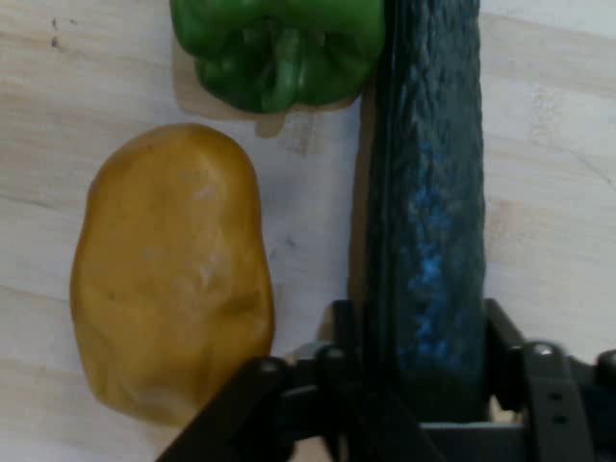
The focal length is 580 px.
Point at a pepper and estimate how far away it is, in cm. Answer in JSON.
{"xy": [268, 55], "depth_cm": 19.1}
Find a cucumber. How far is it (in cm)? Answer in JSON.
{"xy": [437, 87], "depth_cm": 17.5}
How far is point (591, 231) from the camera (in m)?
0.21
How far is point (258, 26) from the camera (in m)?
0.18
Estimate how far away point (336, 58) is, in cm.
19.1
